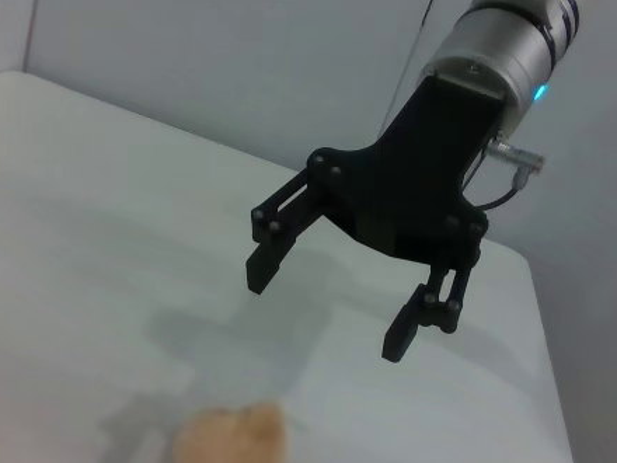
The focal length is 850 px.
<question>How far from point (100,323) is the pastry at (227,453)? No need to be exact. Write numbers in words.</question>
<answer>One hundred fifty-three millimetres.</answer>
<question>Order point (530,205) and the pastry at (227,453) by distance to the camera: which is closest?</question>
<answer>The pastry at (227,453).</answer>
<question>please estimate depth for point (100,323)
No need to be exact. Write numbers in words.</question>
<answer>Five hundred sixty-seven millimetres.</answer>
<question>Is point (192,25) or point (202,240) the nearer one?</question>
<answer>Point (202,240).</answer>
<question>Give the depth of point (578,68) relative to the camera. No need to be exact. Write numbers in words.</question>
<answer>Eight hundred thirty millimetres.</answer>
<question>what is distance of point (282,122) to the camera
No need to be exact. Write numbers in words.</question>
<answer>Eight hundred ninety-six millimetres.</answer>
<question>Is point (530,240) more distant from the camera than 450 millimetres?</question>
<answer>Yep.</answer>
